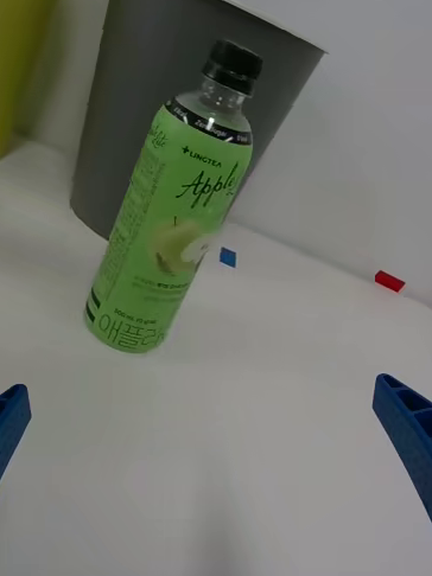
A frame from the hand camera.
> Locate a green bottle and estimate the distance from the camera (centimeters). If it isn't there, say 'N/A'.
x=171, y=228, 27.2 cm
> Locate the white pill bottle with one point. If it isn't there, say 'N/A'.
N/A
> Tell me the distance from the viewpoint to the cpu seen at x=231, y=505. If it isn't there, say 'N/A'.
N/A
